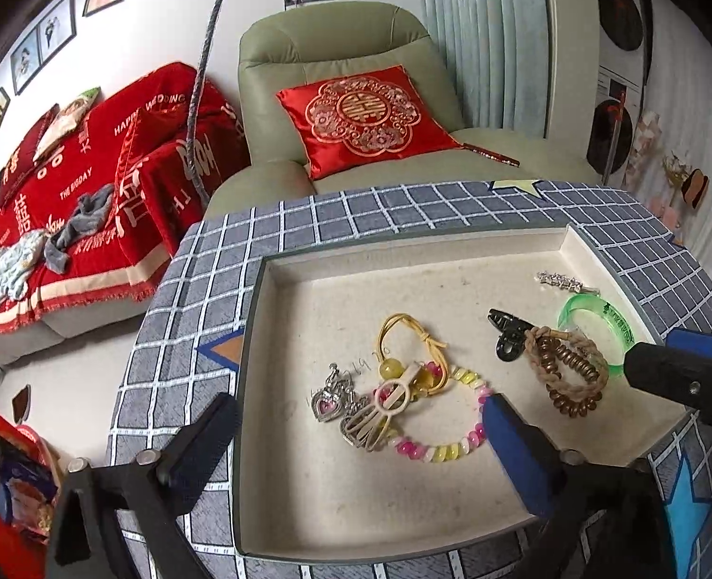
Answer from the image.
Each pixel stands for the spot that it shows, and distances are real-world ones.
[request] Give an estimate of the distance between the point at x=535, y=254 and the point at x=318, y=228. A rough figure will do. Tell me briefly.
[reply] That's roughly 23 cm.
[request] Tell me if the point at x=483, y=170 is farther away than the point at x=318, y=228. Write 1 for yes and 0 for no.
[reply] 1
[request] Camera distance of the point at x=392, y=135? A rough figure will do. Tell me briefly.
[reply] 69 cm from the camera.
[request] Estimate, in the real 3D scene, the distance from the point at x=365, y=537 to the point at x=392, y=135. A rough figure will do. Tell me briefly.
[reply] They're about 79 cm apart.
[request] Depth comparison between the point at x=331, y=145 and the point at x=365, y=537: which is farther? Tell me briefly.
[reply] The point at x=331, y=145, by depth.
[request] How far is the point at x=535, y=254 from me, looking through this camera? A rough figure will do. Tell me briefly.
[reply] About 25 cm.
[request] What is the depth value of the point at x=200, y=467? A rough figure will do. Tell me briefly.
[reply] That's 7 cm.
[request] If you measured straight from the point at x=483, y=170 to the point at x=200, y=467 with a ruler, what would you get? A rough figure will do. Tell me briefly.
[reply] Just about 70 cm.
